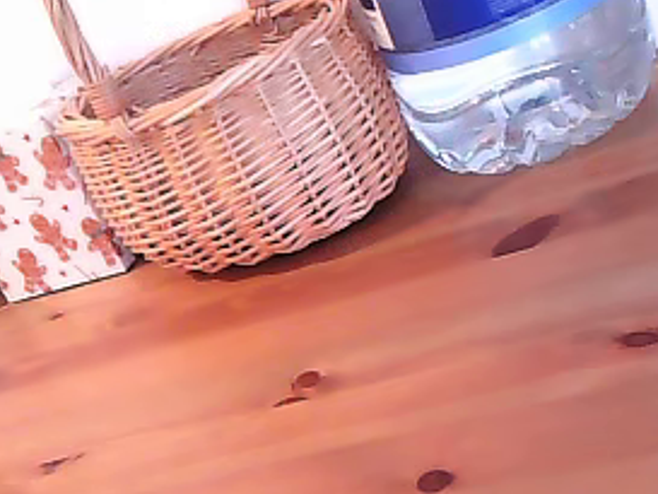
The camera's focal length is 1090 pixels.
When the point at (377, 18) and the point at (27, 297) are compared by distance to the camera, the closer is the point at (377, 18).
The vector from the basket at (237, 128) to the point at (27, 297) has a length of 284 mm.
The picture puts the basket at (237, 128) at a depth of 628 mm.
The depth of the point at (560, 473) is 394 mm.
As far as I can tell, the point at (543, 468) is 401 mm from the camera.
The estimated depth of the point at (485, 251) from the camera is 580 mm.
The actual distance between the point at (560, 473) and the point at (25, 420) is close to 356 mm.
